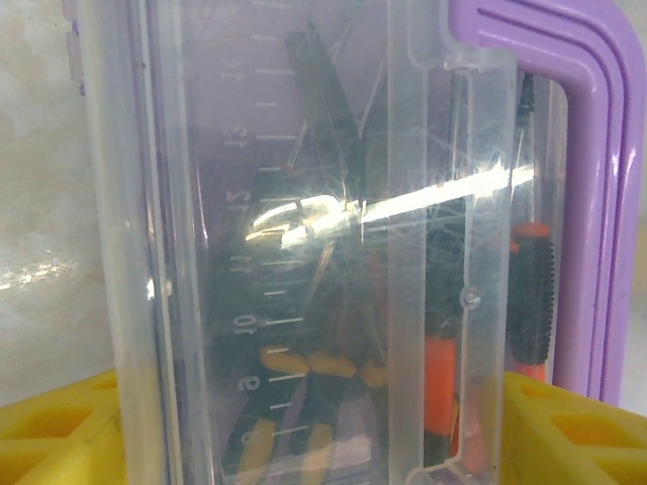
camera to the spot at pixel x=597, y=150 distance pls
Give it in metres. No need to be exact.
The depth is 0.09 m.
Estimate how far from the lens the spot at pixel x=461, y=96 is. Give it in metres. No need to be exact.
Maybe 0.08 m.
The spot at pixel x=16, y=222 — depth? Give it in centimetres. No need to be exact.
About 15 cm.
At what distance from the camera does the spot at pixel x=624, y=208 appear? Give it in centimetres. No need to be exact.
Its depth is about 10 cm.
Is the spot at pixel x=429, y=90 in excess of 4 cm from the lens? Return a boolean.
True
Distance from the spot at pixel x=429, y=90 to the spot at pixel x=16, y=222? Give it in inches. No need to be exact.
6 in
